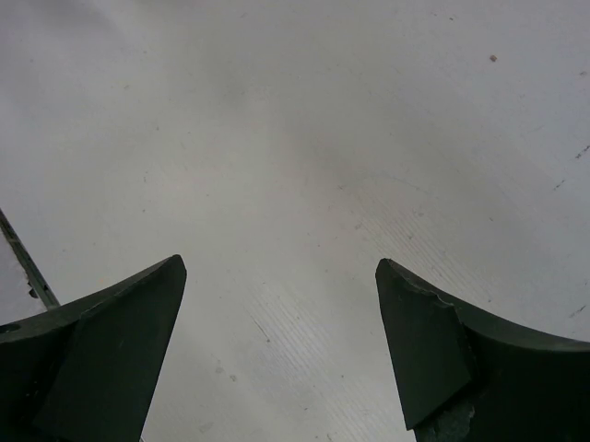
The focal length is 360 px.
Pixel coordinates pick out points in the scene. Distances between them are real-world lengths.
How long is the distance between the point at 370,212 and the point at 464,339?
10.08 inches

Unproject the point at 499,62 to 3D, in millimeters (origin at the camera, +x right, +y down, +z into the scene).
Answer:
(185, -149, 324)

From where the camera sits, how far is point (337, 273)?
0.327 metres

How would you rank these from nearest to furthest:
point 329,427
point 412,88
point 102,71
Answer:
point 329,427
point 412,88
point 102,71

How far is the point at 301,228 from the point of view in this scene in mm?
339

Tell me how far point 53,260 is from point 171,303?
1.089 ft

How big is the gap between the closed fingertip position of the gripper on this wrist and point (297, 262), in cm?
18.7

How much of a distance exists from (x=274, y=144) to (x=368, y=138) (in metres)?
0.091

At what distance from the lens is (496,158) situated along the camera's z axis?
0.314 m

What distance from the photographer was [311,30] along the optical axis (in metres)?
0.365

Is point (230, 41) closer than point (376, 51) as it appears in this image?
No

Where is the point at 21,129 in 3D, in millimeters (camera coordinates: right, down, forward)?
(-323, -115, 421)

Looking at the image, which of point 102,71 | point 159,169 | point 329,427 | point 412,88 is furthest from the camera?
point 102,71

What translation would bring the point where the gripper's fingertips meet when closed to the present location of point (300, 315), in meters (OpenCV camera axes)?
(0.011, 0.064, 0.179)

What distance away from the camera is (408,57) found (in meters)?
0.341

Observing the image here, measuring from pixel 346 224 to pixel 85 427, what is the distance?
27.2cm

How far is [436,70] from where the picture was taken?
13.16 inches

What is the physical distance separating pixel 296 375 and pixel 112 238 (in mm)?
235

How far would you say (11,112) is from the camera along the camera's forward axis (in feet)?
1.403

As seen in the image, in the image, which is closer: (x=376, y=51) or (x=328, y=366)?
(x=328, y=366)

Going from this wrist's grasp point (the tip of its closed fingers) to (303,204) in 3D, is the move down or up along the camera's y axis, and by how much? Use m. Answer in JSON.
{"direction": "up", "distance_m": 0.037}

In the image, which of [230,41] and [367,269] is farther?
[230,41]

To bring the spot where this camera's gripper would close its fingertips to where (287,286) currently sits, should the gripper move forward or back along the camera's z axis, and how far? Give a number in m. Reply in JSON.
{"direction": "forward", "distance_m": 0.185}

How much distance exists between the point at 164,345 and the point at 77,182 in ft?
1.120

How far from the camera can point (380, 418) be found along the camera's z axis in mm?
304

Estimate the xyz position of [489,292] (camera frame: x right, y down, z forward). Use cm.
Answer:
(16.2, 5.5, 30.0)

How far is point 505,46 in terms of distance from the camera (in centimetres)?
32.5
